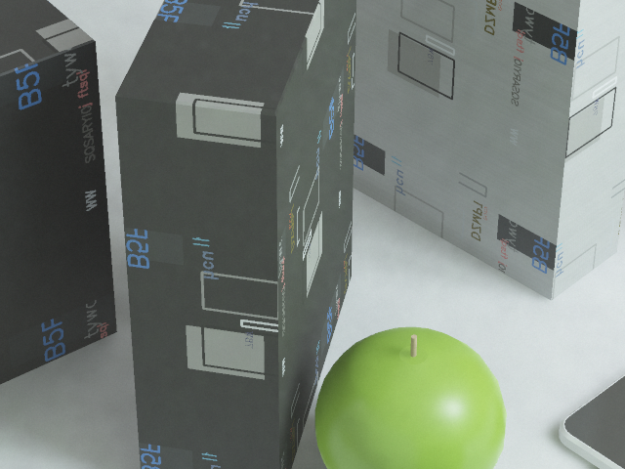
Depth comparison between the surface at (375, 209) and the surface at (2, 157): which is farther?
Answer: My answer is the surface at (375, 209).
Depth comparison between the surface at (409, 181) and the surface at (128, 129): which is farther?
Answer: My answer is the surface at (409, 181).
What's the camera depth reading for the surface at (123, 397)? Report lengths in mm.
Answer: Approximately 956 millimeters.
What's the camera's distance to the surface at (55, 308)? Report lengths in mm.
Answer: Close to 957 millimeters.
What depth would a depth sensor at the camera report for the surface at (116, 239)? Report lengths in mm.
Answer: Approximately 1048 millimeters.
